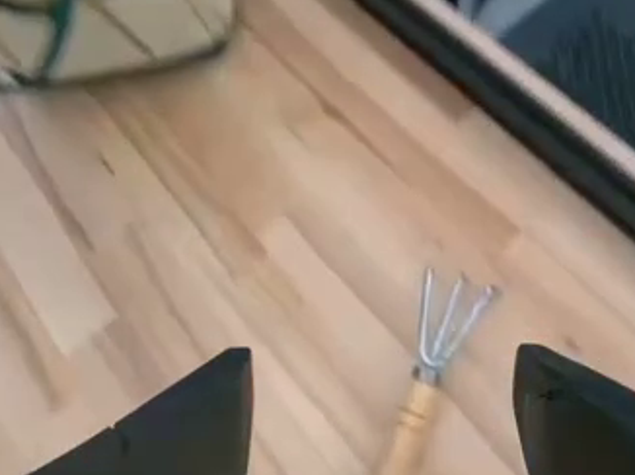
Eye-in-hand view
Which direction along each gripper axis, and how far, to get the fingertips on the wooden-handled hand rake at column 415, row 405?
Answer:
Right 3.3 cm, down 12.0 cm, forward 17.2 cm
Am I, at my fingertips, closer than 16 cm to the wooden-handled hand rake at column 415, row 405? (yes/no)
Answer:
No
